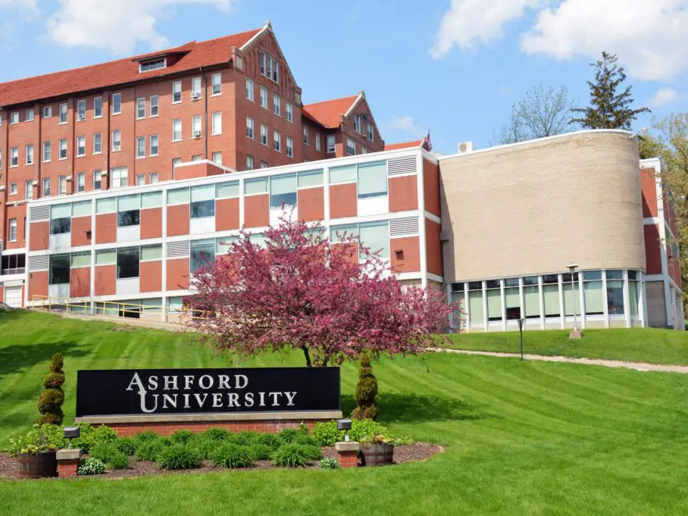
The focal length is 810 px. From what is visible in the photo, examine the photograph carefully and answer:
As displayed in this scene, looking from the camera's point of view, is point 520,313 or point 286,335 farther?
point 520,313

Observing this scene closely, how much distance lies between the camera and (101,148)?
65321 mm

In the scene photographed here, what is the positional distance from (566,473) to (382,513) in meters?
3.85

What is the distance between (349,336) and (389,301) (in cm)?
152

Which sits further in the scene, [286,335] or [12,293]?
[12,293]

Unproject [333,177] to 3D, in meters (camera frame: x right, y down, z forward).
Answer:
(-0.64, -4.66, 47.09)

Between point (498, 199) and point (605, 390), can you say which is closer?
point (605, 390)

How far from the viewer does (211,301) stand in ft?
78.4

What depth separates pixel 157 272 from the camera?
51686 millimetres

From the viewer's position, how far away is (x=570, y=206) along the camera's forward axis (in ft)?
145

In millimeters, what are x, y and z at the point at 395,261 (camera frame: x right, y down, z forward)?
(2846, 211, 45196)

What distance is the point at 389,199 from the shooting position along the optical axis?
4573cm

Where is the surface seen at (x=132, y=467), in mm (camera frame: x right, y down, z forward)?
(-3986, 3964, 15325)

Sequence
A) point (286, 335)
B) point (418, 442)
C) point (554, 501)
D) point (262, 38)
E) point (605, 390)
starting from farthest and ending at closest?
1. point (262, 38)
2. point (605, 390)
3. point (286, 335)
4. point (418, 442)
5. point (554, 501)

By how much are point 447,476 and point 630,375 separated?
733 inches

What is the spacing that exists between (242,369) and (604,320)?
2966cm

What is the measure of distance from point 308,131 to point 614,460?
189 ft

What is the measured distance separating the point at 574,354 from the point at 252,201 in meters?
22.0

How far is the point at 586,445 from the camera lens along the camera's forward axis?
17155 millimetres

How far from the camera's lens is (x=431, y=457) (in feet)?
52.7

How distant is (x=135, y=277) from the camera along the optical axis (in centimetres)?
5246

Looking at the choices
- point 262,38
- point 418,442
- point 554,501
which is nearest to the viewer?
point 554,501

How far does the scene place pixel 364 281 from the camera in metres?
23.2
